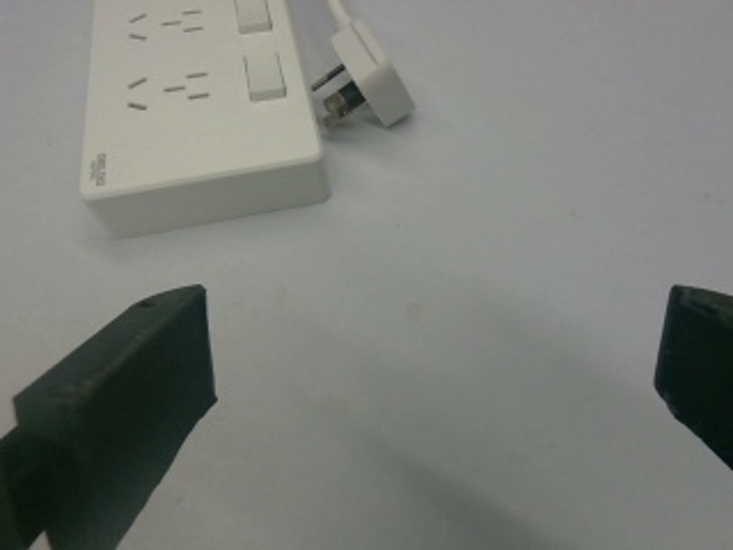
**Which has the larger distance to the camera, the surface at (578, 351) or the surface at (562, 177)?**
The surface at (562, 177).

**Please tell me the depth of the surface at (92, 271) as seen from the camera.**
About 7 in.

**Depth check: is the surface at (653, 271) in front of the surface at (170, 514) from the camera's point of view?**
Nope.

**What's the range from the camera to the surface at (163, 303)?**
About 3 in.

